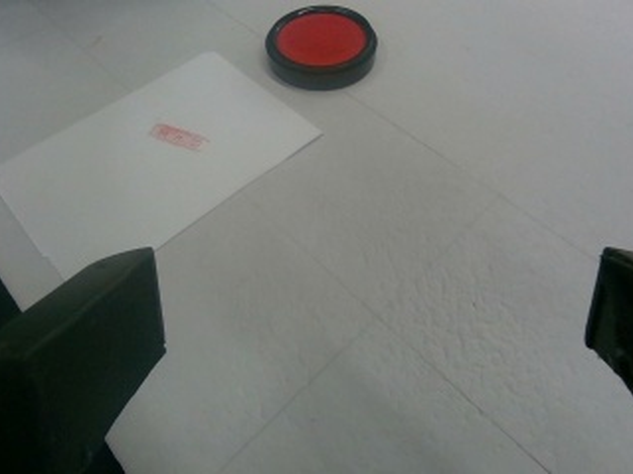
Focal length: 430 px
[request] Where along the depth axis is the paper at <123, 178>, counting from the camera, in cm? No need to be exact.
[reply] Roughly 22 centimeters
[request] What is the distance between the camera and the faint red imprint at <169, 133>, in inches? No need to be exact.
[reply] Roughly 9 inches
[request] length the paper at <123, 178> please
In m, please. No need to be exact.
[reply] Roughly 0.15 meters
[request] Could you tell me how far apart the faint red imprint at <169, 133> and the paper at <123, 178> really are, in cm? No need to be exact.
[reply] Roughly 4 centimeters
